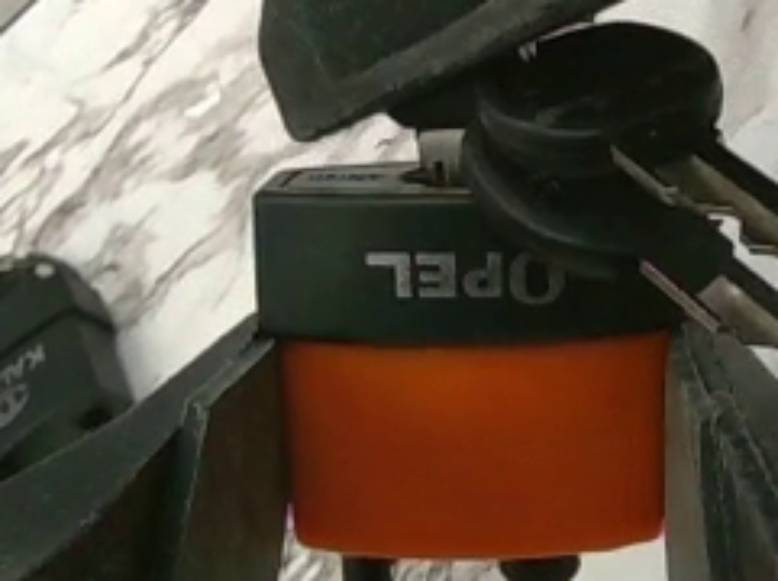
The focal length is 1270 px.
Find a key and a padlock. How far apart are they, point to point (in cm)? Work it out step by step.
Key: at (598, 153), depth ≈ 12.2 cm
Padlock: at (476, 392), depth ≈ 13.2 cm
Offset across the image ≈ 2.7 cm
Depth offset = 13.2 − 12.2 = 1.0 cm
Distance = √(offset across the image² + depth offset²) = √(2.7² + 1.0²) = 2.9 cm
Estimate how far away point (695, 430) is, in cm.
11.6
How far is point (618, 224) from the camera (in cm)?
12.7
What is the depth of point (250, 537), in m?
0.116
